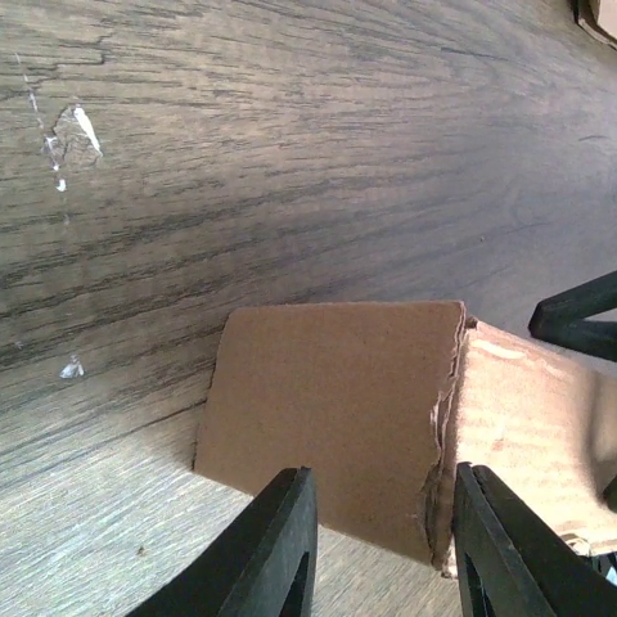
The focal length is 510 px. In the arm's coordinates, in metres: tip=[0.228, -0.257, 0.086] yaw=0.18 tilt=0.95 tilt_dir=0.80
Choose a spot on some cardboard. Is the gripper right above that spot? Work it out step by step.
Cardboard: pixel (372, 395)
Where the gripper would land: (385, 496)
Gap right in the picture: about 0.009 m, after correcting for the viewing angle (in raw pixels, the point is left of the landing spot)
Gap up in the picture: about 0.018 m
Picture right, in the arm's axes = (cos(yaw), sin(yaw)) = (cos(0.18), sin(0.18)) = (0.984, 0.179)
Picture up, in the arm's axes = (-sin(yaw), cos(yaw)) = (-0.179, 0.984)
Move = gap right * picture right + gap up * picture up = 0.009 * (0.984, 0.179) + 0.018 * (-0.179, 0.984) = (0.006, 0.019) m
Goal = tip + move = (0.228, -0.257) + (0.006, 0.019) = (0.234, -0.238) m
Length of the move = sqrt(0.006^2 + 0.019^2) = 0.01992 m
Lined up (within 0.02 m)? 0.01992 < 0.02, so yes
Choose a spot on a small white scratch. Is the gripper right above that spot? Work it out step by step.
Small white scratch: pixel (72, 369)
Where the gripper would land: (385, 496)
Gap right in the picture: about -0.029 m
Gap up in the picture: about 0.023 m
Picture right, in the arm's axes = (cos(yaw), sin(yaw)) = (cos(0.18), sin(0.18)) = (0.984, 0.179)
Picture up, in the arm's axes = (-sin(yaw), cos(yaw)) = (-0.179, 0.984)
Move = gap right * picture right + gap up * picture up = -0.029 * (0.984, 0.179) + 0.023 * (-0.179, 0.984) = (-0.033, 0.017) m
Goal = tip + move = (0.228, -0.257) + (-0.033, 0.017) = (0.195, -0.240) m
Length of the move = sqrt((-0.033)^2 + 0.017^2) = 0.037 m
Lined up (within 0.02 m)? 0.037 >= 0.02, so no
